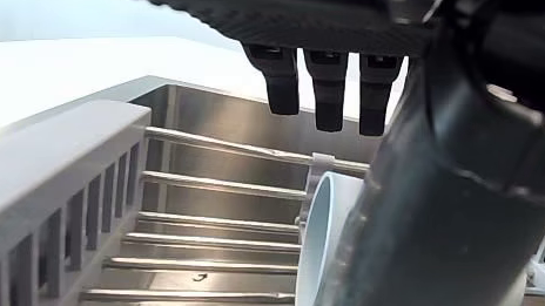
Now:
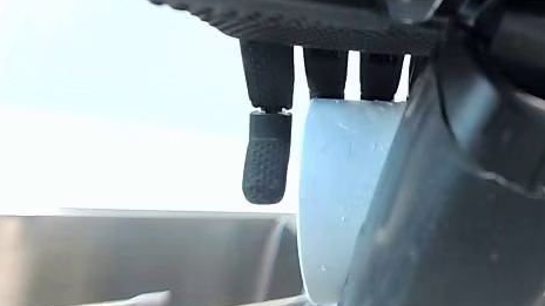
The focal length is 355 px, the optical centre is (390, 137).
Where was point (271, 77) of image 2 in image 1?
moved
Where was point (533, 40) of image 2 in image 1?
on the gripper
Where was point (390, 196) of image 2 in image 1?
moved
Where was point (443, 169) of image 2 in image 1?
moved
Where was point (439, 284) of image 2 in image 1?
moved
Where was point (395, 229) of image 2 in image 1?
moved
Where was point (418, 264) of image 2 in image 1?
moved
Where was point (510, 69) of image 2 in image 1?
on the gripper
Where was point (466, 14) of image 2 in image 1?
on the gripper
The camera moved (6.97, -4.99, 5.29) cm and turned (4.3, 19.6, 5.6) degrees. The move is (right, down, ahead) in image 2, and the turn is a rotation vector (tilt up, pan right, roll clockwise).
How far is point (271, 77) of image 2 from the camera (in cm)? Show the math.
Match in image 1: it moved, so can't triangulate
Depth ≈ 12.7 cm
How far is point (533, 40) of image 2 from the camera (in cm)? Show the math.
Match in image 1: it moves with the camera, so can't triangulate
Depth ≈ 5.2 cm
